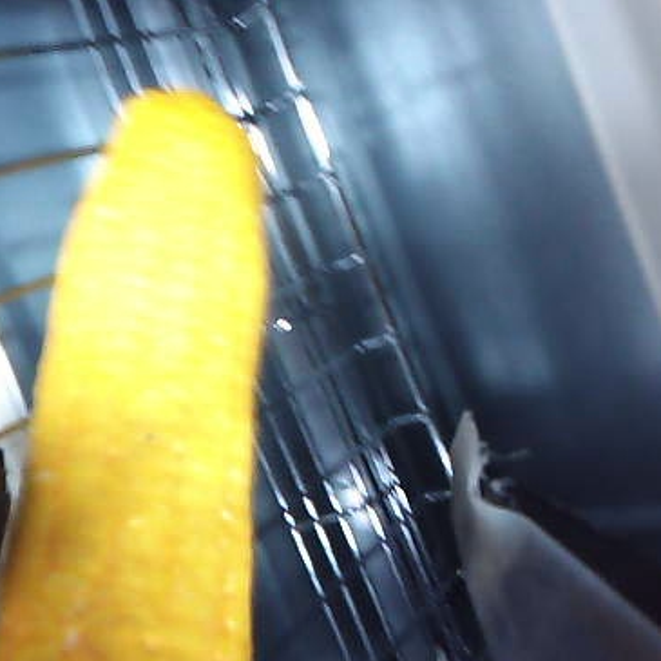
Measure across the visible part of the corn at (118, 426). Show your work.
Real size ≈ 3.3 cm
Edge pixels: (34, 412), (252, 450)
Size in the image = √((252 - 34)² + (450 - 412)²) = 221 px
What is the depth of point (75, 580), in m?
0.110
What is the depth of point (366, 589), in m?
0.280
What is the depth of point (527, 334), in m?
0.259
